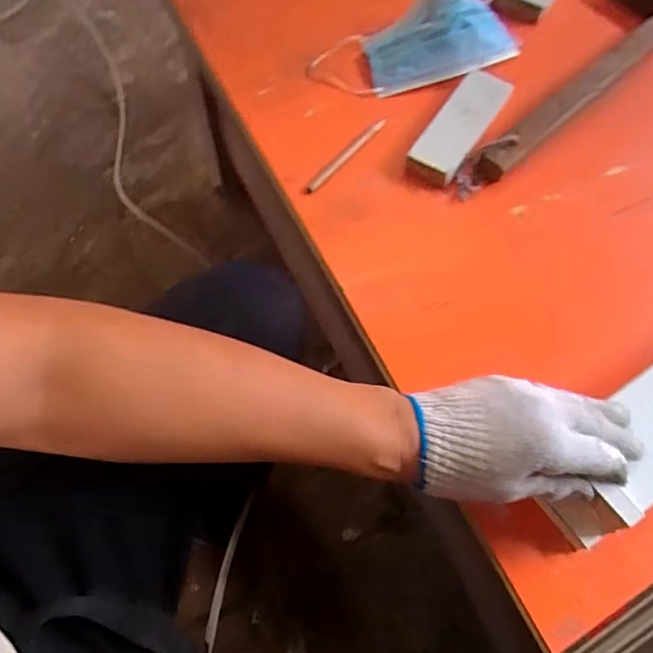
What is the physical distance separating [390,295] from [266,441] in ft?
0.748

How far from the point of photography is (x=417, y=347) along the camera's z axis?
52.3cm

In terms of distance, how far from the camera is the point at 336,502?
892mm

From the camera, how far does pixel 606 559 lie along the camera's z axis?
0.431 meters

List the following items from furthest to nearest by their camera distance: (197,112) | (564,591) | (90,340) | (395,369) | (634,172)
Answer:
(197,112) > (634,172) > (395,369) > (564,591) > (90,340)

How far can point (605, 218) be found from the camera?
56.8 cm

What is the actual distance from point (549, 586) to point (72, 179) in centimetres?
121.0

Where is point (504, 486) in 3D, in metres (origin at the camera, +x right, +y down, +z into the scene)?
(0.120, 0.109, 0.375)

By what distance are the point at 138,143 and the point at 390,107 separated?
87.2 cm

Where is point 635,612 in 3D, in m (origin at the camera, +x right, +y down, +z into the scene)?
(0.180, 0.168, 0.319)

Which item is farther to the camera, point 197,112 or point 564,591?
point 197,112

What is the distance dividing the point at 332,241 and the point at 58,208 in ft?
2.965

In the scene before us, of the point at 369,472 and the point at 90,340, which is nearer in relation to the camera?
the point at 90,340

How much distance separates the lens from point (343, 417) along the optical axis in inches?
14.64

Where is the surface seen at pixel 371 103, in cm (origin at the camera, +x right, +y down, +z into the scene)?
(4.8, -23.7, 64.9)

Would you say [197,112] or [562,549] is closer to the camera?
[562,549]

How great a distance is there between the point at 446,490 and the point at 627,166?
0.417m

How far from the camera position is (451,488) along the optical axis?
0.383 meters

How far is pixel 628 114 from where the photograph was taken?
2.054 feet

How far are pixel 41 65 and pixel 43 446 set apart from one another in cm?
138.3

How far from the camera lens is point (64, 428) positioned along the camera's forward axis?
1.035 ft

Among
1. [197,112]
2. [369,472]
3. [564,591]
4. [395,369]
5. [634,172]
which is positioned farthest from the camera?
[197,112]

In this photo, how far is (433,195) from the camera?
23.10 inches
